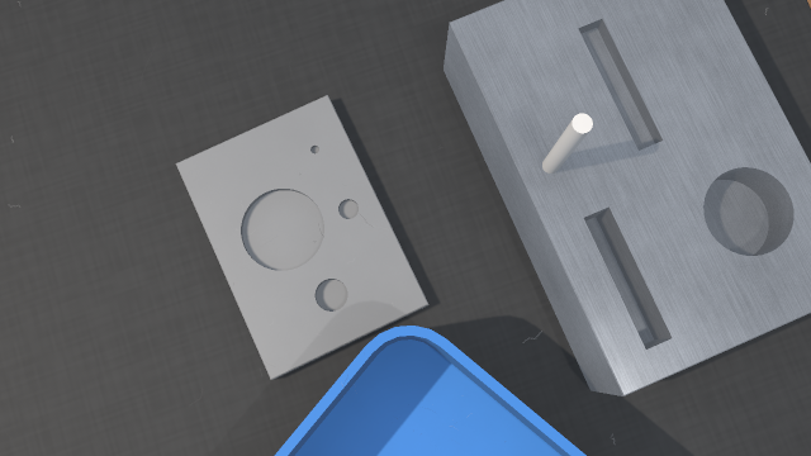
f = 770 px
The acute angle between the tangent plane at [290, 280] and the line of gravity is 90 degrees.
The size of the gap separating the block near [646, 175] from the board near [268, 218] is 2 inches.
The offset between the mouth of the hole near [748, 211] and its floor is 1 inch.
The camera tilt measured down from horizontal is 80 degrees.
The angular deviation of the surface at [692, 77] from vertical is 90 degrees.
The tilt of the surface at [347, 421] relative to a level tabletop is 0 degrees.
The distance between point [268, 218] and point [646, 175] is 7 inches.
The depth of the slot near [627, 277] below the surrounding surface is 1 inch.
